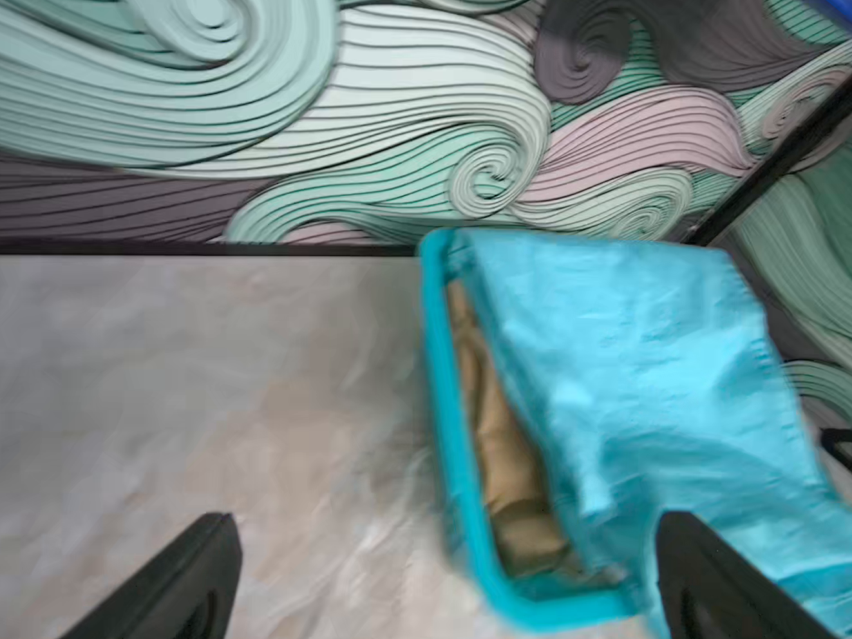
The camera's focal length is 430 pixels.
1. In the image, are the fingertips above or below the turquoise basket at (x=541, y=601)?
above
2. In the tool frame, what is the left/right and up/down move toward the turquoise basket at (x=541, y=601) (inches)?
1.8 to the right; 5.6 down
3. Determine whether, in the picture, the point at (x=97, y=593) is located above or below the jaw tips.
below
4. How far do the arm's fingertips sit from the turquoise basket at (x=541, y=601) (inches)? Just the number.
6.4
